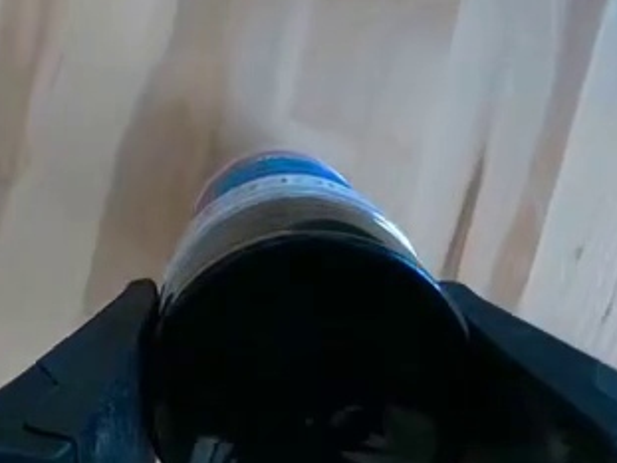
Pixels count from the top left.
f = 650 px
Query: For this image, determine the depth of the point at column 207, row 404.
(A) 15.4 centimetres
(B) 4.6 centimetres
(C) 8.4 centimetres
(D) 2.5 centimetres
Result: (C) 8.4 centimetres
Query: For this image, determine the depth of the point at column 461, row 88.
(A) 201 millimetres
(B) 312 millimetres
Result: (A) 201 millimetres
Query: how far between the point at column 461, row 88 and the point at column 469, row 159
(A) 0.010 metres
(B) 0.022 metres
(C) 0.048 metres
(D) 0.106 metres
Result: (B) 0.022 metres
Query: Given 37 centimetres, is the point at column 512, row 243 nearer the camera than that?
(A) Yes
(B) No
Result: (A) Yes
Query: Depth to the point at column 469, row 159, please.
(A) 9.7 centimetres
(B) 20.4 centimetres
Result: (B) 20.4 centimetres
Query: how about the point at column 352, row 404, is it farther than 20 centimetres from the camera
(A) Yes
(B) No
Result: (B) No
